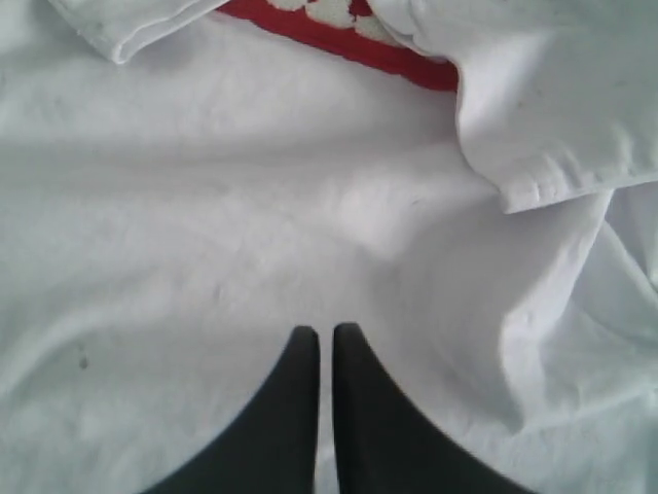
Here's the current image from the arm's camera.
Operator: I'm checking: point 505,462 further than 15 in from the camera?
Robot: No
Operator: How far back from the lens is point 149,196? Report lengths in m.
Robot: Roughly 0.220 m
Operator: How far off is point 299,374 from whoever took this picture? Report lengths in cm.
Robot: Roughly 9.2 cm
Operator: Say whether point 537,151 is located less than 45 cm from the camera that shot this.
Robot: Yes
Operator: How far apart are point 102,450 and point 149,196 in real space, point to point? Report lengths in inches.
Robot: Roughly 4.1 in
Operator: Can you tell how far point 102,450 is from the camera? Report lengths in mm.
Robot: Roughly 205 mm
